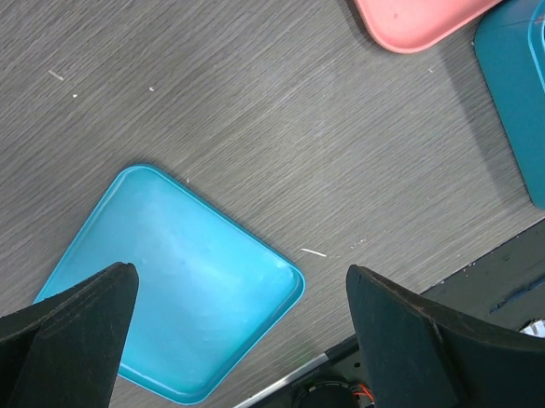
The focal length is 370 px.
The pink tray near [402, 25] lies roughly 0.225 meters from the fingertips.
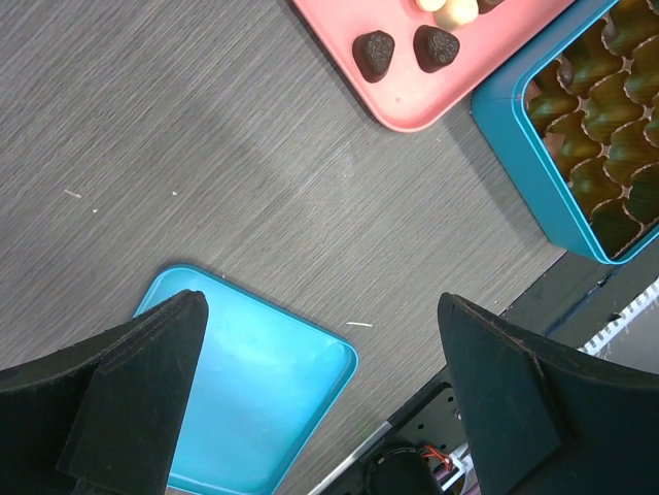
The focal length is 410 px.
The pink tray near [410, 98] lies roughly 0.218 meters from the fingertips.
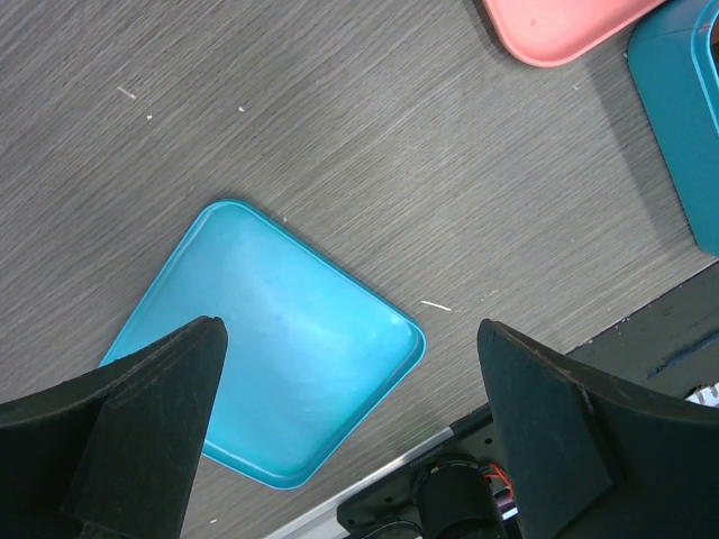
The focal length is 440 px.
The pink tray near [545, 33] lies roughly 0.226 meters from the fingertips.
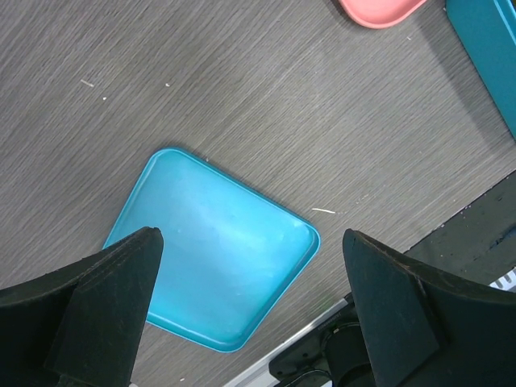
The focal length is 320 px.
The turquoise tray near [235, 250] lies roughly 0.182 meters from the fingertips.
